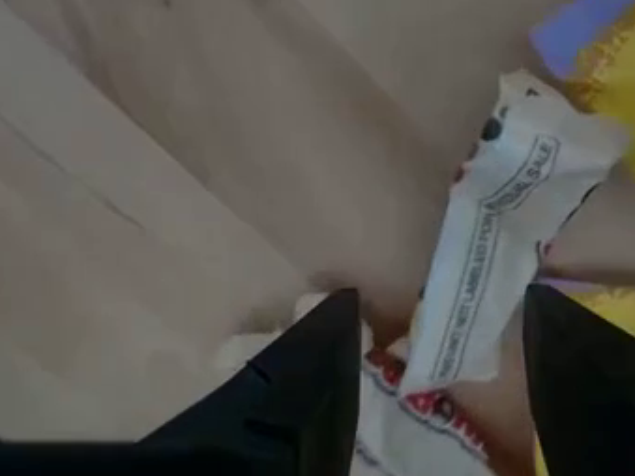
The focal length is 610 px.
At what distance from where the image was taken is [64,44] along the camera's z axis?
153mm

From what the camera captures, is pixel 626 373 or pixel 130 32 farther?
pixel 130 32

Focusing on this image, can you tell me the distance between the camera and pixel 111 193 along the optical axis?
0.17m

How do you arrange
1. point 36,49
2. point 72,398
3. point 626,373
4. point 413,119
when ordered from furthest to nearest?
point 72,398
point 36,49
point 413,119
point 626,373

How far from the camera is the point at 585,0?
10.3 centimetres

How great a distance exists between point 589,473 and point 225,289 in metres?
0.11

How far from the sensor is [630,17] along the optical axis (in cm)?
10.0

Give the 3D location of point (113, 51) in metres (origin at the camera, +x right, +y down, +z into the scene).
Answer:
(-0.049, -0.045, 0.149)

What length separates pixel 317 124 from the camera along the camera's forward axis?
0.14m

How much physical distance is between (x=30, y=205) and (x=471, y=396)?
13.4cm

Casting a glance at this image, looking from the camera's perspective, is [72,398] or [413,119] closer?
[413,119]

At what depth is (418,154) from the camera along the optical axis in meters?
0.13

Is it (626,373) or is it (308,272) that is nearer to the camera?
(626,373)

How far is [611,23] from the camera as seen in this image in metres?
0.10

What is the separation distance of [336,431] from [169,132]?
0.325 ft

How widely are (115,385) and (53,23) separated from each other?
112 mm

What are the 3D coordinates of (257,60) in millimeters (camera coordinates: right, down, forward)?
(-13, -40, 137)

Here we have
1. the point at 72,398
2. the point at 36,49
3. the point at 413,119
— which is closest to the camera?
the point at 413,119

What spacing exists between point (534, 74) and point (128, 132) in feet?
0.33

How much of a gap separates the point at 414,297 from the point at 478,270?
0.03m

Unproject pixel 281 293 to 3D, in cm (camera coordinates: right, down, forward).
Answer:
(-0.9, 1.4, 16.4)

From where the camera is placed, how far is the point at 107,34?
147 millimetres

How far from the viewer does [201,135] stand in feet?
0.49
